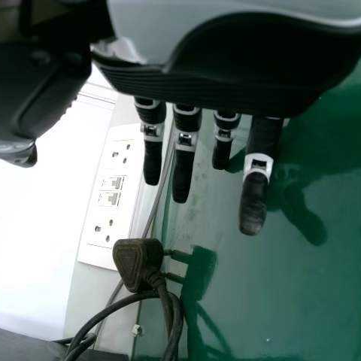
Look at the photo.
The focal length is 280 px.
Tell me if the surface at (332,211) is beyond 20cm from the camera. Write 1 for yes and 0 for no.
0
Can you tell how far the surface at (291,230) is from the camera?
14.5cm
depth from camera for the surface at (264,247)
16.3cm
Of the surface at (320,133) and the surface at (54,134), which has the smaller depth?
the surface at (320,133)
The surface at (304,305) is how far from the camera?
12.4cm
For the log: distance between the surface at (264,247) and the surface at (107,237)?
31.8cm
